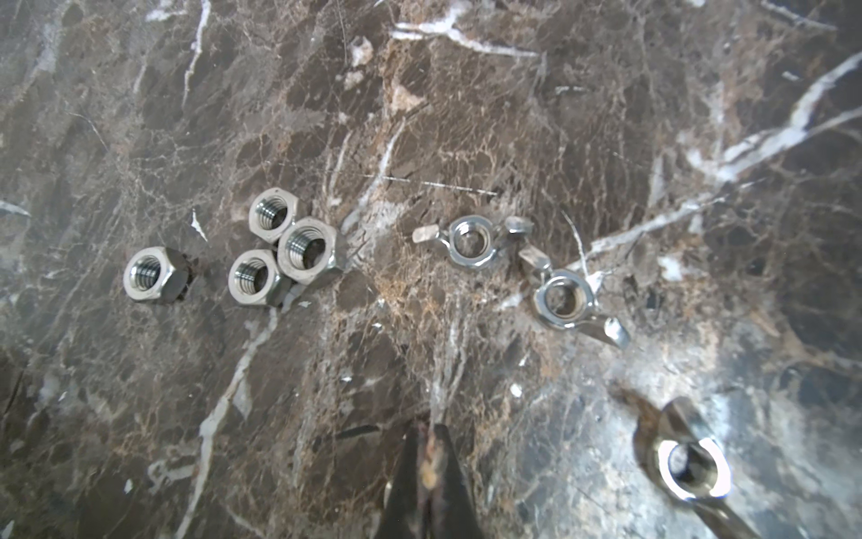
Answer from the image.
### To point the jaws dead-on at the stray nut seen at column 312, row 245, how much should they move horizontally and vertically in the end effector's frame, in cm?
Move the gripper 4.9 centimetres left and 3.7 centimetres up.

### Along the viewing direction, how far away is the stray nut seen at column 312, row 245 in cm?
Roughly 13.0 centimetres from the viewpoint.

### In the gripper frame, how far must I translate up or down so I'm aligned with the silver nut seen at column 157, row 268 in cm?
2.7 centimetres up relative to the gripper axis.

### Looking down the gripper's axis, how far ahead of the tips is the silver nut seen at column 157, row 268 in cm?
Close to 5.7 centimetres.

